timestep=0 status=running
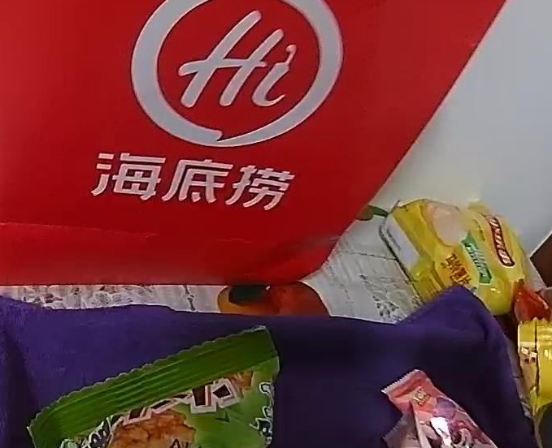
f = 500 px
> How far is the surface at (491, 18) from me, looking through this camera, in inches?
roughly 8.2 inches
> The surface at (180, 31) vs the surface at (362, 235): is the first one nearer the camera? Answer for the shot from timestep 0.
yes
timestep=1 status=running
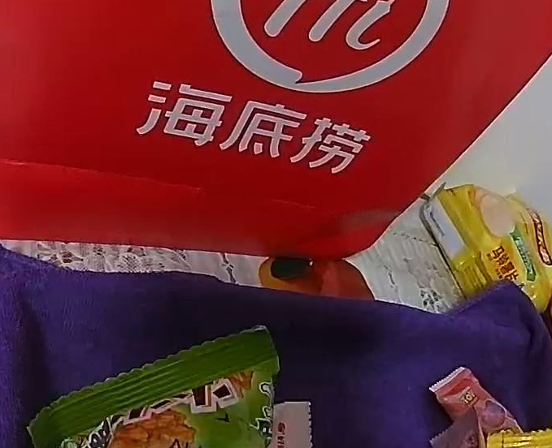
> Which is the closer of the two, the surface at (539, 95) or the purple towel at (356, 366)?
the purple towel at (356, 366)
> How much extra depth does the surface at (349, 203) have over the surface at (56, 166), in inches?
roughly 2.6 inches
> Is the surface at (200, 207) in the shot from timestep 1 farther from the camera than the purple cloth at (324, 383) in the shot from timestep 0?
no
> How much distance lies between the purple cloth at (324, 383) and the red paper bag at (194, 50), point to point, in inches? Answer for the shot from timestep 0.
roughly 7.7 inches
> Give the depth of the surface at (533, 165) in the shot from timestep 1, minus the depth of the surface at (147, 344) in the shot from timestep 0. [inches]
9.6 inches
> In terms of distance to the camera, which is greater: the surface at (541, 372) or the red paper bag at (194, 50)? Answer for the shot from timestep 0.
the red paper bag at (194, 50)
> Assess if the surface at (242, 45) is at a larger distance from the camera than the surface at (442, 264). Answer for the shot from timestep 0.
no
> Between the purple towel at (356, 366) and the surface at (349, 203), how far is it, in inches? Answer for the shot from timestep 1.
roughly 3.2 inches
